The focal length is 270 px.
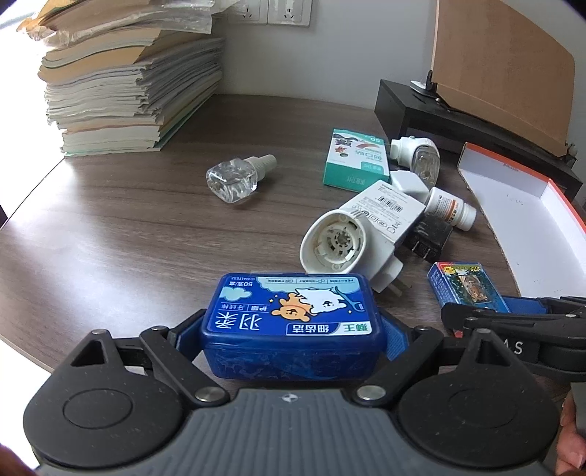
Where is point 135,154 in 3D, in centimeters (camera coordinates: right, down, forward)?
(-22.4, -13.8, 33.0)

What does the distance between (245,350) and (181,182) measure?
0.235 m

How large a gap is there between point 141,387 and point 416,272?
0.736ft

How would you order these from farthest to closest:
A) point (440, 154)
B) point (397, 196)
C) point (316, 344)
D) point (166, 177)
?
point (440, 154) → point (166, 177) → point (397, 196) → point (316, 344)

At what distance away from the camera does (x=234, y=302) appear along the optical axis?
0.442 feet

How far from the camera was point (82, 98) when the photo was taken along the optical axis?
0.255 m

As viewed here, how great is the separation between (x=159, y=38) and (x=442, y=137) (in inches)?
17.87

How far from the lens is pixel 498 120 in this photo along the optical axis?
1.146 ft

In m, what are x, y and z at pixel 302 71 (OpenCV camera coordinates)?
(0.023, -0.376, 0.487)

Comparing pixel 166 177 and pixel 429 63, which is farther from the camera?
pixel 429 63

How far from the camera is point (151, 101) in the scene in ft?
0.926

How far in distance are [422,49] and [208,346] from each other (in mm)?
630

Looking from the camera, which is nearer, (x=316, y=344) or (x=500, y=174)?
(x=316, y=344)

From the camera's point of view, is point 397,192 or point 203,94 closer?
point 397,192

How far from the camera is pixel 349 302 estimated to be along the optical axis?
5.28 inches

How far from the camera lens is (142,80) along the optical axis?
0.841 ft

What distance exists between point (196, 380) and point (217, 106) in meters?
0.519

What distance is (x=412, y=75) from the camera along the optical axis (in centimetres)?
45.6

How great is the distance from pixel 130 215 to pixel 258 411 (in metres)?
0.258

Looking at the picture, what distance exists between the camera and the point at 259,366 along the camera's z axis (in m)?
0.122

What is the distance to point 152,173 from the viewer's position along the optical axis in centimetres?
29.8

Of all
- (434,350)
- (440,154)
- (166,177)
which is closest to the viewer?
(434,350)

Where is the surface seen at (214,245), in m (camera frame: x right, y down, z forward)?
(-0.066, -0.003, 0.227)
